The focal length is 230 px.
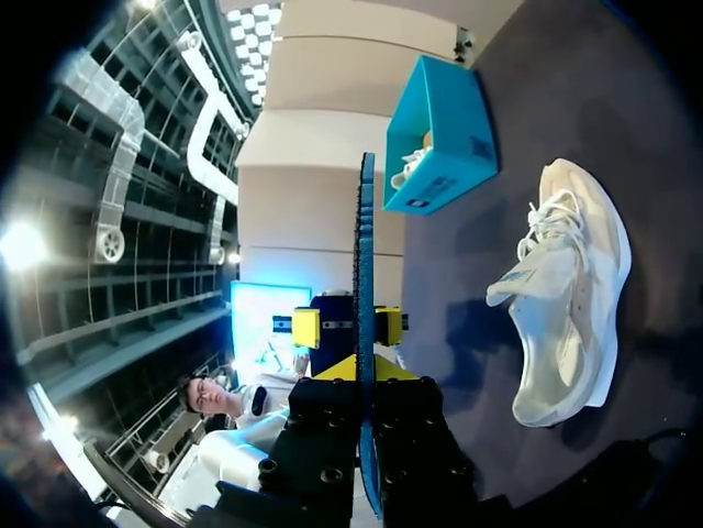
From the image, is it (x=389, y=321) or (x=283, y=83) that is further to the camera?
(x=283, y=83)

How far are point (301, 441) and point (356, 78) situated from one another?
7.692 feet

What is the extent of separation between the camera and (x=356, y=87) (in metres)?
1.63

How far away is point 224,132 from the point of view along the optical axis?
15.988 feet

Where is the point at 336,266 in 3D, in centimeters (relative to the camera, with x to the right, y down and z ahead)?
(-24.9, -3.3, 192.9)

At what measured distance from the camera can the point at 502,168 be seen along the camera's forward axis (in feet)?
1.12

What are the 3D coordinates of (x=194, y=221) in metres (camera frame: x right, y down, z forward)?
(-4.797, -1.372, 5.075)

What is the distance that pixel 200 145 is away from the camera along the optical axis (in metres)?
3.90

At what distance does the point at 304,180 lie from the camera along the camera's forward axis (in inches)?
62.86

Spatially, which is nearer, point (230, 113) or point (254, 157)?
point (254, 157)

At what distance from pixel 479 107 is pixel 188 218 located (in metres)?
6.84

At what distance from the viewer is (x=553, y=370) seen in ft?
0.55

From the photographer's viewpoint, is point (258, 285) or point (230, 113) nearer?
point (258, 285)

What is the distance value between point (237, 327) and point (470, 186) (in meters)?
1.81

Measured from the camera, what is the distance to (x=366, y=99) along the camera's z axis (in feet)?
5.65

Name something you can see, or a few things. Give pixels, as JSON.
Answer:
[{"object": "shoe", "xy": [566, 298]}, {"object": "insole", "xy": [365, 253]}]

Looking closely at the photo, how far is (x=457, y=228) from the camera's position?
0.52 meters

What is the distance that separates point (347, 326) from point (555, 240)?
0.21 metres
